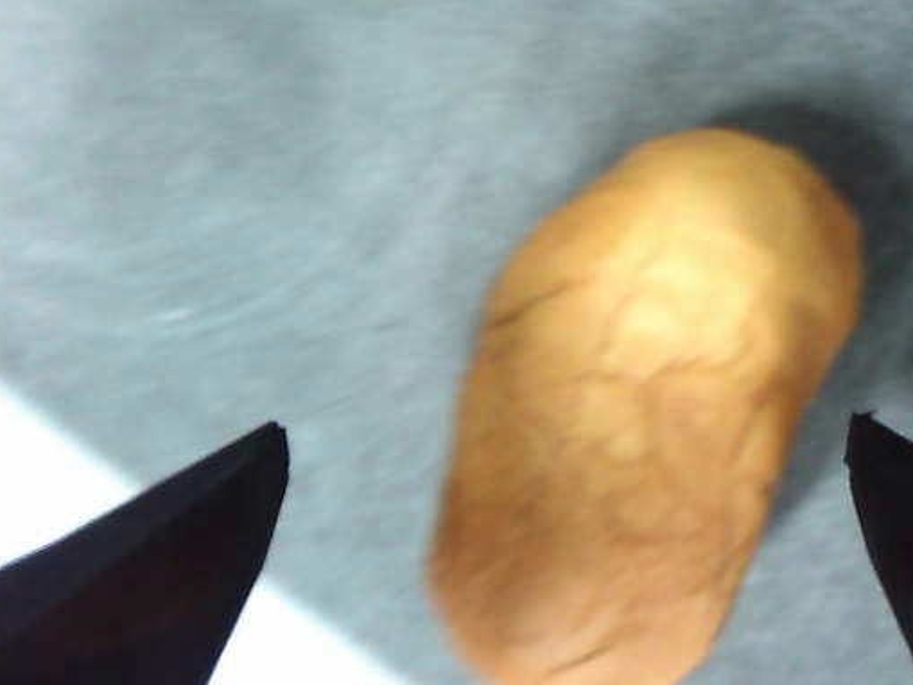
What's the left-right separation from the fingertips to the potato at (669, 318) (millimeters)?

right: 12

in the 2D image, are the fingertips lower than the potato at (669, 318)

yes

